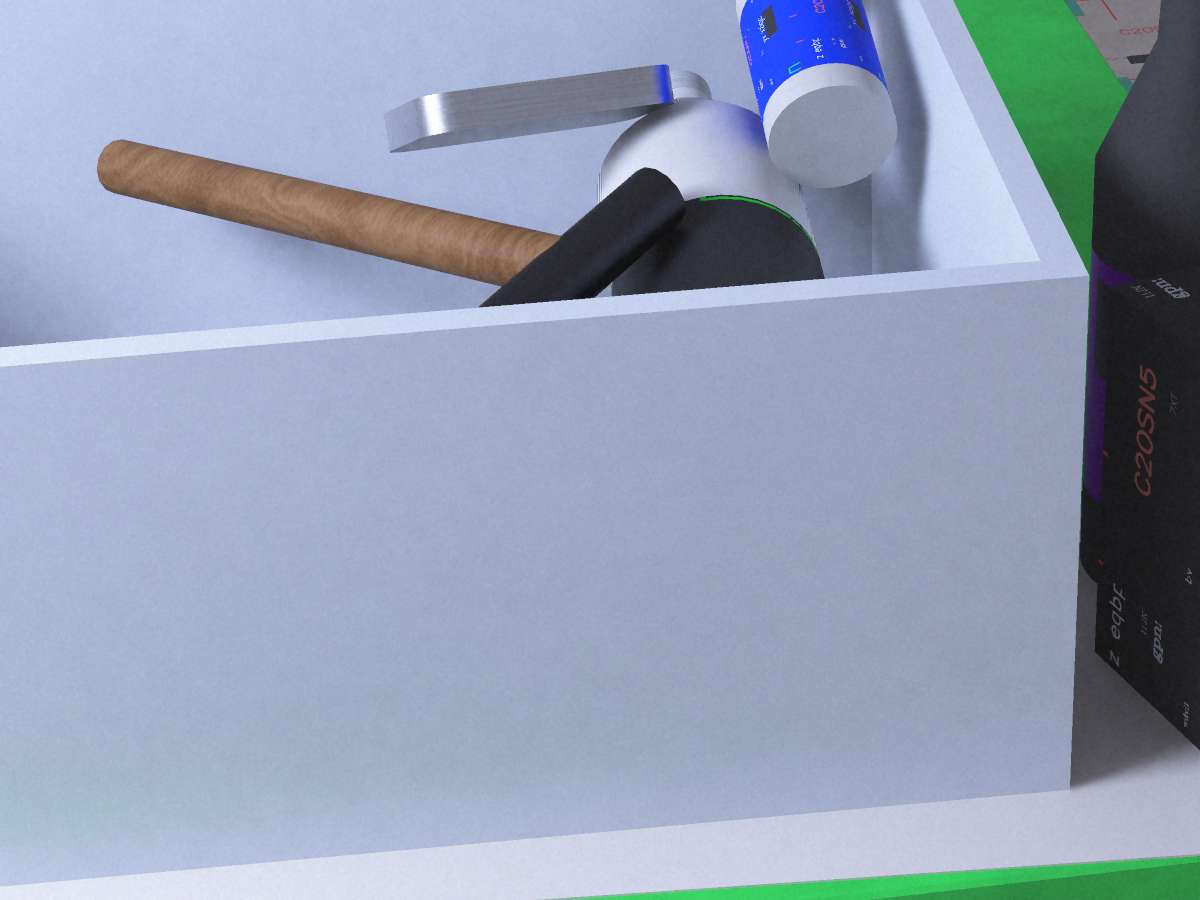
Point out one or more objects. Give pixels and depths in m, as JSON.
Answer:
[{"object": "tray", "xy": [527, 108], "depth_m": 1.185}]

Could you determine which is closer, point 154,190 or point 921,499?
point 921,499

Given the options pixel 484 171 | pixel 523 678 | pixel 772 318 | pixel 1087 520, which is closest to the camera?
pixel 772 318

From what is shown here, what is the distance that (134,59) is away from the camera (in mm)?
1321

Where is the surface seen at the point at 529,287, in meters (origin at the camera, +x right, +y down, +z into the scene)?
(-0.027, -0.062, 1.097)

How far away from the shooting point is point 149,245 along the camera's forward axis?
4.494 feet

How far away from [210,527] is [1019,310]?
291mm

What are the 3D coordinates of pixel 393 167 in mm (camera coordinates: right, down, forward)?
(-98, -134, 1359)

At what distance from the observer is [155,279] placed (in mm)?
1379

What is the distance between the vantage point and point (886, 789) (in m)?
1.083

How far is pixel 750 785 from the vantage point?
1.077 meters

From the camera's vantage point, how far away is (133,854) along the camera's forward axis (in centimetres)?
107.1

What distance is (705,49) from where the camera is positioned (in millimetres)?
1341

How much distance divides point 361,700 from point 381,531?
7.3cm

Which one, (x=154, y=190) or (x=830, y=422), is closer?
(x=830, y=422)

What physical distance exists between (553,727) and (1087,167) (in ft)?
2.075

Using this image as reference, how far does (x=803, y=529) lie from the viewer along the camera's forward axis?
3.348ft

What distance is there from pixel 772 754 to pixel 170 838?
0.745ft
